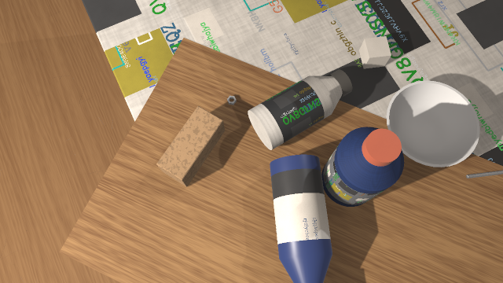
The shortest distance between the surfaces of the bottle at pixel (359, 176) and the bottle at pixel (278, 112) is 4 cm.
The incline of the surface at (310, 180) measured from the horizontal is 23°.
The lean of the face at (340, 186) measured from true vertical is 0°.
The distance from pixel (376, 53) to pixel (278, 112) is 15 cm.
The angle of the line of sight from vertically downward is 18°.
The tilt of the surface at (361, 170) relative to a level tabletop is 54°.
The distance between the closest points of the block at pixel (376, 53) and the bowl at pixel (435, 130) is 4 cm.
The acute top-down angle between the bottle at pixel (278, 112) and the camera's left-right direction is 32°.
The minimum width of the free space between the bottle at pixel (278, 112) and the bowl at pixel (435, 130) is 4 cm.
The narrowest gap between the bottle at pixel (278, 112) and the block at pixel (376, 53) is 4 cm.
